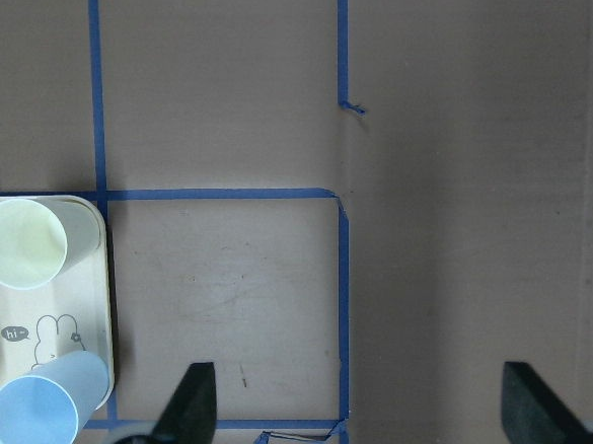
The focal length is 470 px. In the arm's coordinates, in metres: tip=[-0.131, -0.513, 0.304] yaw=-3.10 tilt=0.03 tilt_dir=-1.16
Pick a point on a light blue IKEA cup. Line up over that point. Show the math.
Light blue IKEA cup: pixel (48, 403)
Where the gripper would land: (343, 236)
Error right in the picture ≈ -0.287 m
Error up in the picture ≈ -0.156 m
Picture right, in the arm's axes = (cos(yaw), sin(yaw)) = (cos(-3.10), sin(-3.10)) = (-0.999, -0.042)
Picture up, in the arm's axes = (-sin(yaw), cos(yaw)) = (0.042, -0.999)
Move = error right × picture right + error up × picture up = -0.287 × (-0.999, -0.042) + (-0.156) × (0.042, -0.999) = (0.280, 0.168) m
New position = tip + move = (-0.131, -0.513) + (0.280, 0.168) = (0.149, -0.345) m
Distance to move = √(0.280² + 0.168²) = 0.327 m
Lined up before moving (within 0.02 m)? 0.327 ≥ 0.02, so no
